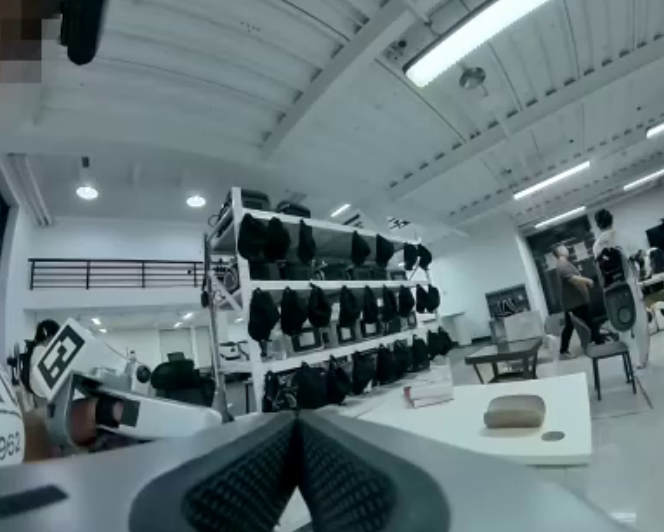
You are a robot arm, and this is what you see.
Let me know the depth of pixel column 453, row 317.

Around 5.33 meters

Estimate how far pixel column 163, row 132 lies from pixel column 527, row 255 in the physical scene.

Around 6.26 meters

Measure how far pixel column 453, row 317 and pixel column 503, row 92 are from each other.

Around 4.36 meters

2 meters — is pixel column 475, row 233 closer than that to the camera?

No

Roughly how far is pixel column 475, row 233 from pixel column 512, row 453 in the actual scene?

Around 5.48 meters

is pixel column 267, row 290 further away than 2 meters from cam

No

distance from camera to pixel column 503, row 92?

Around 2.07 meters

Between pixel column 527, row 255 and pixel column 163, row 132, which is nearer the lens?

Pixel column 163, row 132

